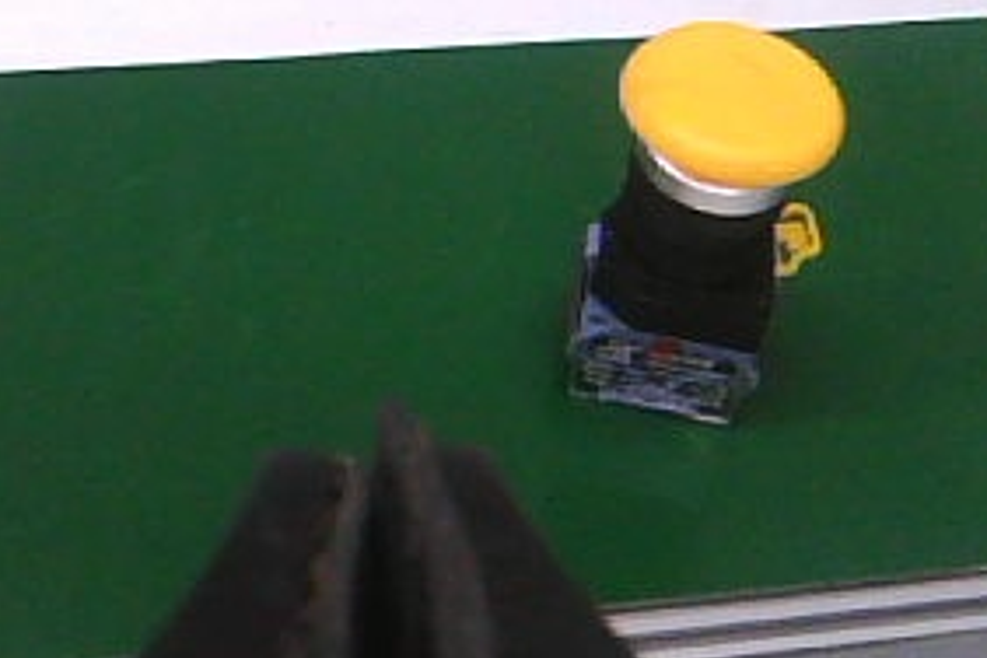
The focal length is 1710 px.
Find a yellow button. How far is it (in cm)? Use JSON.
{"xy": [719, 96], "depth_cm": 29.0}
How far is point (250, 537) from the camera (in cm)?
10.3
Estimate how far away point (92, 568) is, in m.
0.303
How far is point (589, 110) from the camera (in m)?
0.394
